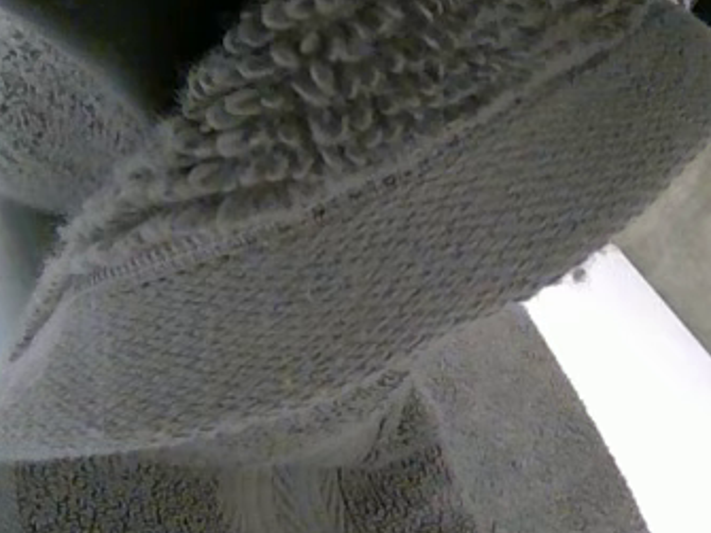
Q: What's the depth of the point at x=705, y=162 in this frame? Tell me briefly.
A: 66.3 cm or so.
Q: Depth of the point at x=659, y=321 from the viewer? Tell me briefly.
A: Looks like 63.7 cm.
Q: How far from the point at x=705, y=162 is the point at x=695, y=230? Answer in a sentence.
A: It comes to 5.7 cm.
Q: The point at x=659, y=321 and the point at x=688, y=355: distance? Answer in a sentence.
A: I get 3.6 cm.
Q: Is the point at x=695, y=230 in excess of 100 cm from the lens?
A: Nope.
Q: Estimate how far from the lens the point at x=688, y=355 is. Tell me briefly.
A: About 62.0 cm from the camera.
